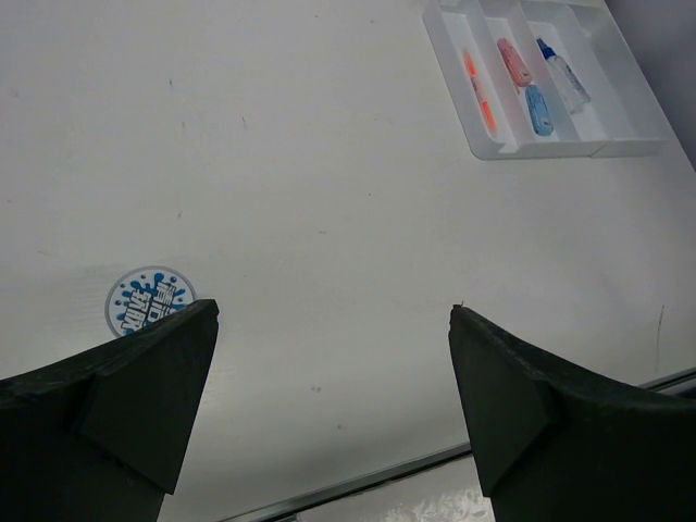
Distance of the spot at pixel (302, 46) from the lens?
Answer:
Approximately 21.0 inches.
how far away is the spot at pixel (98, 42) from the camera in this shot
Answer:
Approximately 17.7 inches.
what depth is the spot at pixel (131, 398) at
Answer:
Approximately 3.6 inches.
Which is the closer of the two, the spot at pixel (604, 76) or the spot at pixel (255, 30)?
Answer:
The spot at pixel (255, 30).
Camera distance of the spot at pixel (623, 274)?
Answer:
Approximately 22.3 inches.
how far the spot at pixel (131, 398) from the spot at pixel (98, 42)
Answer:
Approximately 19.5 inches.
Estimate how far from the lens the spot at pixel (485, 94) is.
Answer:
Approximately 23.7 inches.
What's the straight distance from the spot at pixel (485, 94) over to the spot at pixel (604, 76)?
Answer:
Approximately 10.0 inches.
